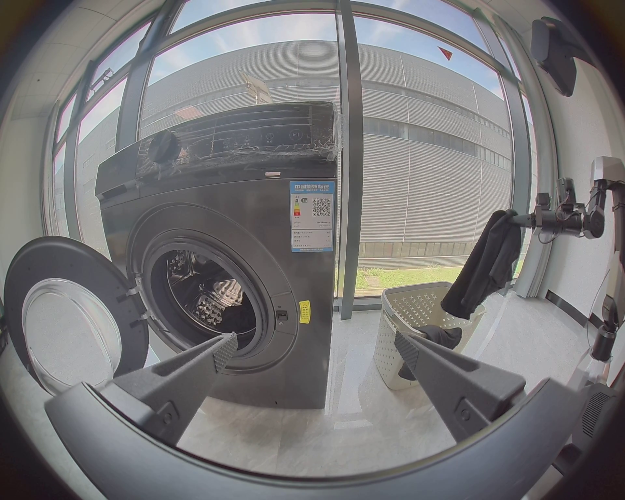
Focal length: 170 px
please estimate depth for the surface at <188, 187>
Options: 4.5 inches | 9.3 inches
9.3 inches
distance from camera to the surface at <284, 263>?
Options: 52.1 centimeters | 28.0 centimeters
28.0 centimeters
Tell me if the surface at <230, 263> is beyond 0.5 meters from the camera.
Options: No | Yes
No
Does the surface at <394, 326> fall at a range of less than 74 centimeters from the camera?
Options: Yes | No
Yes
